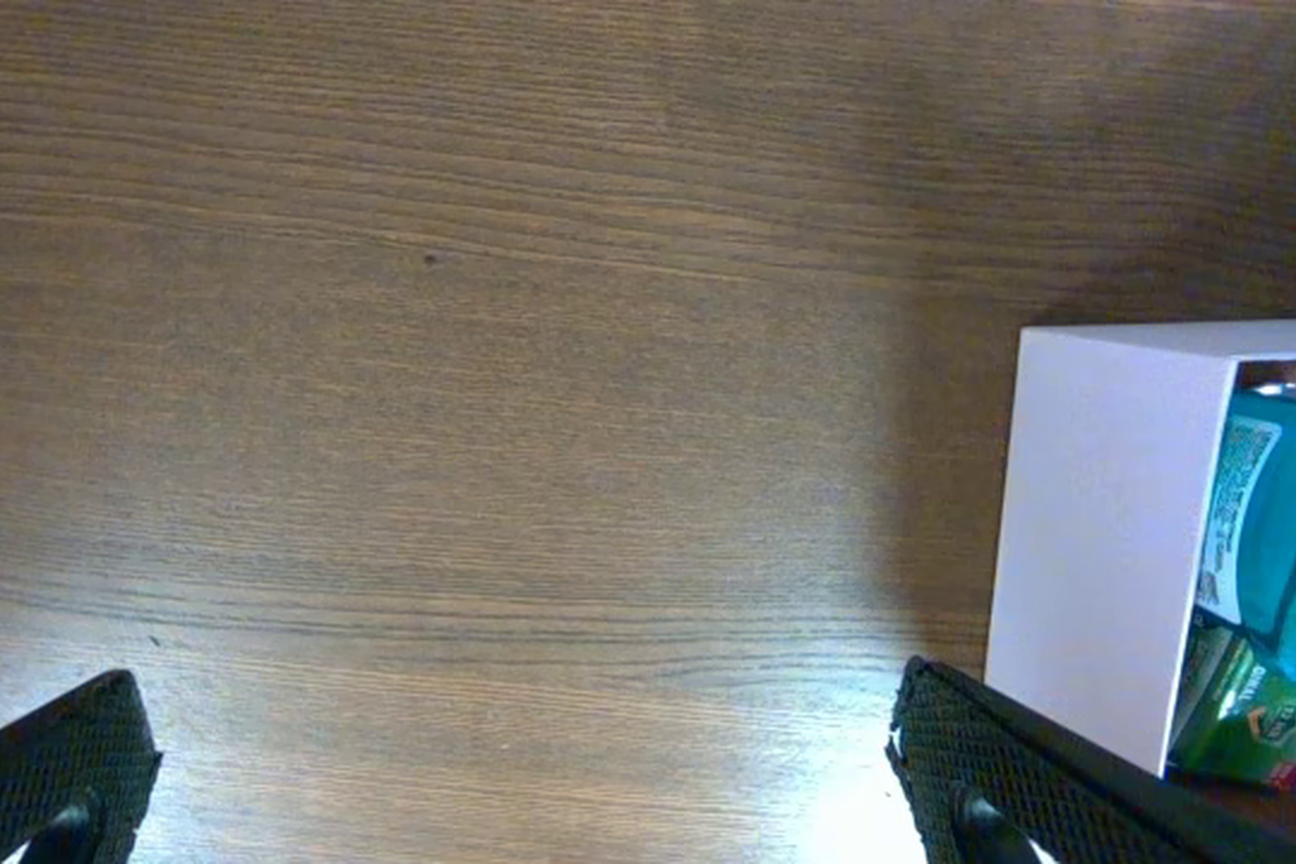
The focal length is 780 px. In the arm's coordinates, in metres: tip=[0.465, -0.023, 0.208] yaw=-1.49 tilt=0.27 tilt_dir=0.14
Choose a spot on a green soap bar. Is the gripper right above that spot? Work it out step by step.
Green soap bar: at (1237, 699)
Spot straight below the gripper: (541, 416)
Offset right in the picture ≈ 0.267 m
Offset up in the picture ≈ -0.102 m
Picture right, in the arm's axes = (cos(yaw), sin(yaw)) = (cos(-1.49), sin(-1.49)) = (0.081, -0.997)
Picture up, in the arm's axes = (-sin(yaw), cos(yaw)) = (0.997, 0.081)
Move = offset right · picture right + offset up · picture up = 0.267 · (0.081, -0.997) + (-0.102) · (0.997, 0.081) = (-0.080, -0.274) m
New position = tip + move = (0.465, -0.023) + (-0.080, -0.274) = (0.385, -0.297) m
Length of the move = √((-0.080)² + (-0.274)²) = 0.285 m
Lined up (within 0.02 m)? 0.285 ≥ 0.02, so no
